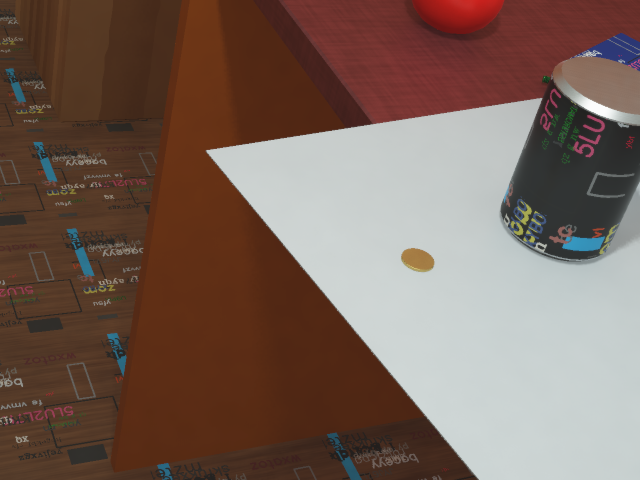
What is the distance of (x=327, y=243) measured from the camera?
2.191ft

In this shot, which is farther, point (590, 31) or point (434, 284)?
point (590, 31)

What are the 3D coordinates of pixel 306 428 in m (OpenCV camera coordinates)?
(-0.019, 0.269, 1.597)

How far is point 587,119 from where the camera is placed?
25.44 inches

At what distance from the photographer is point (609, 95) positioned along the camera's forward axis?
25.78 inches

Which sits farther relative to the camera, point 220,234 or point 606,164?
point 220,234

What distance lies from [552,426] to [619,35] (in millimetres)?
406

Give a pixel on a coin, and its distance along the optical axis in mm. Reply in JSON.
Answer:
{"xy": [417, 260], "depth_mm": 670}

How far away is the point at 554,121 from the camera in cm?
66.4

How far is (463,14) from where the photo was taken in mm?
896

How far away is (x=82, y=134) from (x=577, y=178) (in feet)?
5.094

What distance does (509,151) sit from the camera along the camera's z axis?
0.801m

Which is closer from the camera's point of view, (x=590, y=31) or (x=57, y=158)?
(x=590, y=31)

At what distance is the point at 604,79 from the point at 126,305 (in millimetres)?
1194

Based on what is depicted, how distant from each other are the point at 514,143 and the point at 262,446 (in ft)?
2.882

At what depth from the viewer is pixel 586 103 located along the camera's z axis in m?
0.645

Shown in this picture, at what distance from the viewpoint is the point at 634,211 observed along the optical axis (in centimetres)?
77.3

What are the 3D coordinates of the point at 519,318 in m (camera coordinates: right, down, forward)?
(0.116, 0.046, 0.651)
